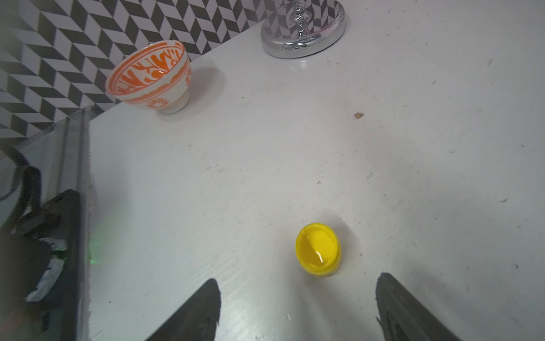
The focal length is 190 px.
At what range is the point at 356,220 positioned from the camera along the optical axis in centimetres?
16.9

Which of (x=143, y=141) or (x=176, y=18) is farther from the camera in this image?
(x=176, y=18)

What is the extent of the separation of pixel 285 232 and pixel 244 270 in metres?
0.047

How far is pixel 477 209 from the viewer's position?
0.156 metres

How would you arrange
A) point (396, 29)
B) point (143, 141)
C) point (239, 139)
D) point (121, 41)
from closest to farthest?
point (239, 139) < point (143, 141) < point (396, 29) < point (121, 41)

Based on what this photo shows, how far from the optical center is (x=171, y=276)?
6.87 inches

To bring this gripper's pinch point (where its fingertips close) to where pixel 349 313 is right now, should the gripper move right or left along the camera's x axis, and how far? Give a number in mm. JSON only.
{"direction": "right", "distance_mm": 42}

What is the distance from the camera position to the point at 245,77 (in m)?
0.322

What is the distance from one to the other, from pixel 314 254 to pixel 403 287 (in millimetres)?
61

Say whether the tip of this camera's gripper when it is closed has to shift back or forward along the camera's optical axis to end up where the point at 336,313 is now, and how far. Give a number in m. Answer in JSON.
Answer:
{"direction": "forward", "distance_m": 0.045}

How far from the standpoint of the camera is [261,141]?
0.785ft

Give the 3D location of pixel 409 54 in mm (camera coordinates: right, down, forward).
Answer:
(178, -166, 273)

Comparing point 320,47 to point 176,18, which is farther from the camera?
point 176,18

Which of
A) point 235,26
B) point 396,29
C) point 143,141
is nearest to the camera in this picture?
point 143,141

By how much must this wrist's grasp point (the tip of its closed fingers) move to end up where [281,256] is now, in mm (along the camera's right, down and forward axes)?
(-8, 13, 72)

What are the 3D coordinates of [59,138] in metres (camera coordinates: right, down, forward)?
(-0.379, -0.061, 0.319)

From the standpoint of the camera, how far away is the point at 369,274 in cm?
14.8

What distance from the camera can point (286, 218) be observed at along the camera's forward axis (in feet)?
0.599

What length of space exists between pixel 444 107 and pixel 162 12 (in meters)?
0.476

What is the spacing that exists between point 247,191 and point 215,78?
23.7cm

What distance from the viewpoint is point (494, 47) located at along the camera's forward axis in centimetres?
24.9

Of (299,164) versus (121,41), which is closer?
(299,164)

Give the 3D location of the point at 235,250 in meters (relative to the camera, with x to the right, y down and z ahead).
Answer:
(-0.046, 0.063, 0.176)

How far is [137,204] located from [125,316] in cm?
10.9

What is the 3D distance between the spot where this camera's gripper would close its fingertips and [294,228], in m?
0.082

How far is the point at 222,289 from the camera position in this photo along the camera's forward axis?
161 mm

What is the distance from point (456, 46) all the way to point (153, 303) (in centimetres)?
45.7
